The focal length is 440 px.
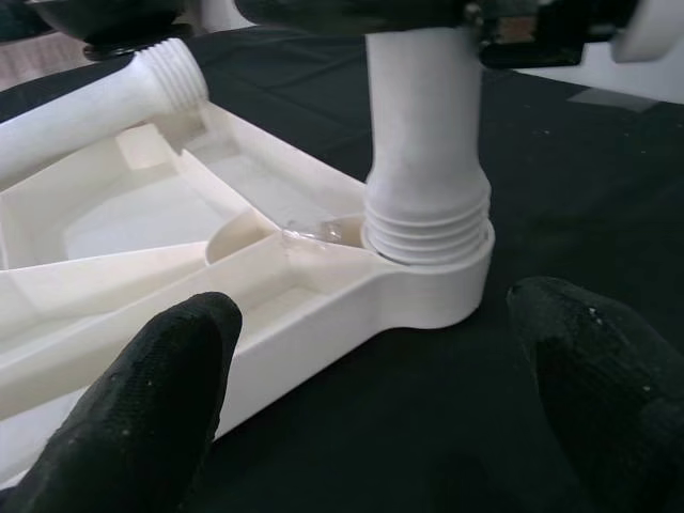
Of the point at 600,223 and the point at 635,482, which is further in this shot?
the point at 600,223

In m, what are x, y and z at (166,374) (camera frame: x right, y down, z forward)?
(-0.029, 0.018, 0.068)

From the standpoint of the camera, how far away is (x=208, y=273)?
0.640 feet

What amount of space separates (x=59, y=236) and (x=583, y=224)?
0.33 metres

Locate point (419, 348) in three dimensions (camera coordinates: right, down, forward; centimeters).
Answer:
(3.1, 4.1, 19.5)

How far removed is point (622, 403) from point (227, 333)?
7.1cm

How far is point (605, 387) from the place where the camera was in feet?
0.21

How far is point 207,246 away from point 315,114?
0.833 feet

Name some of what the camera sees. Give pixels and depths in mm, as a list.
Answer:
- socket [434,282]: 183 mm

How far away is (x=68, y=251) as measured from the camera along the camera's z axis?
0.28m

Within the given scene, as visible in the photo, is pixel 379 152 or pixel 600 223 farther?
pixel 600 223

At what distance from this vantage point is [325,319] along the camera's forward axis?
0.561 ft

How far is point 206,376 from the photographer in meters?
0.08

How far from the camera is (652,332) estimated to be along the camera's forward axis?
0.226 feet

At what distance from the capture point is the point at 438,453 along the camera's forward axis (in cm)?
15.7

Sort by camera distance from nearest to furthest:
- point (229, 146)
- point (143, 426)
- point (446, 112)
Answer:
point (143, 426)
point (446, 112)
point (229, 146)

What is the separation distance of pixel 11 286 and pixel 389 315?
0.596ft

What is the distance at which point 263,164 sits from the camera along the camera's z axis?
0.34 meters
